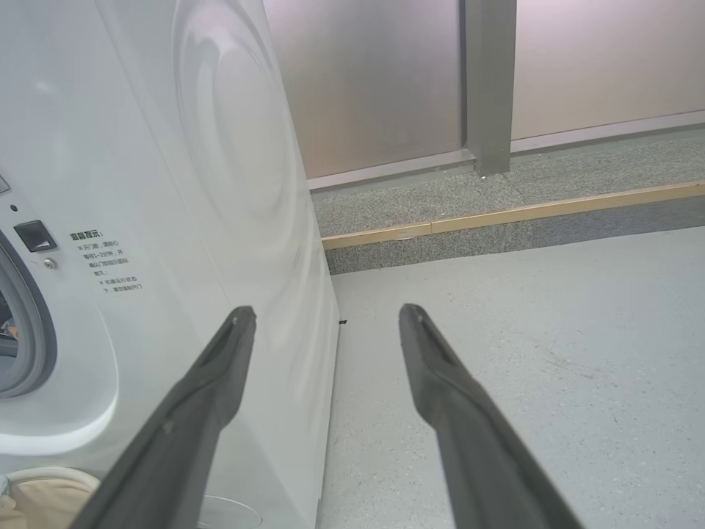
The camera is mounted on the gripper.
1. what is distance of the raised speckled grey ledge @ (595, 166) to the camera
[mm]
1007 mm
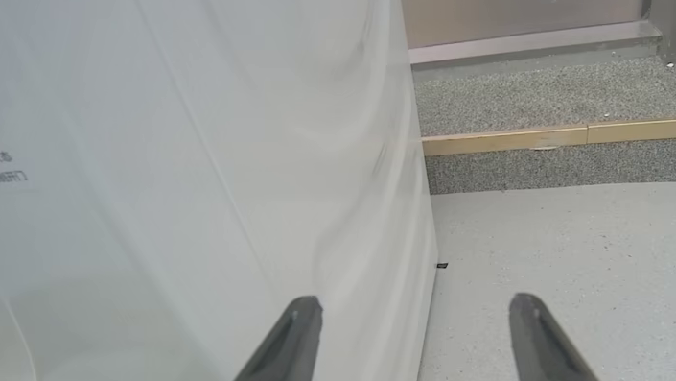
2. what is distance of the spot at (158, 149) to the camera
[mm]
170 mm
